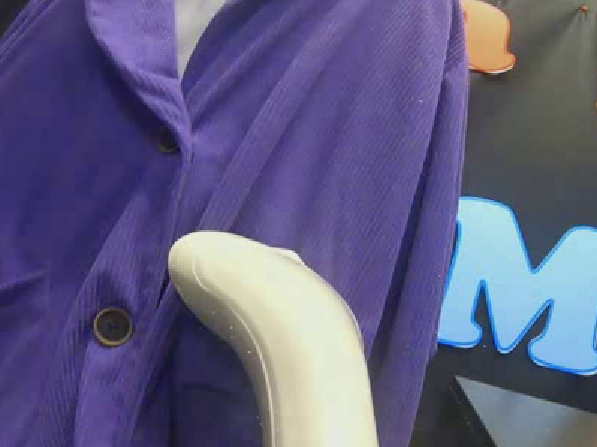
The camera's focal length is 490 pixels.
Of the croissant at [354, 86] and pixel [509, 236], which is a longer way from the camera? I don't see the croissant anywhere in the frame.
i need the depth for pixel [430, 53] About 30.8cm.
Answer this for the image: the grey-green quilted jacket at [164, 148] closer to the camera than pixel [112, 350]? I can't find the grey-green quilted jacket in this picture.
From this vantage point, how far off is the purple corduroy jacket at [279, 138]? About 27.7cm from the camera.
